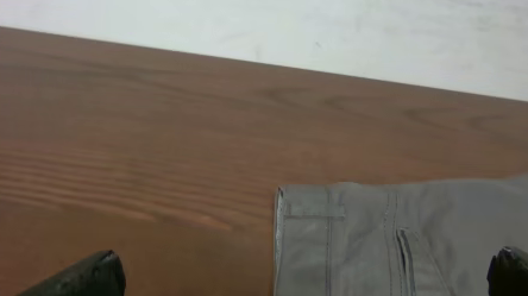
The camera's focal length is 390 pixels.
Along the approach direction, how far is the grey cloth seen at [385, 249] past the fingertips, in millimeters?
around 178 mm
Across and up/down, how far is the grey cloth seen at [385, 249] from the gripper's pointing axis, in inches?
2.6 in right and 6.3 in down
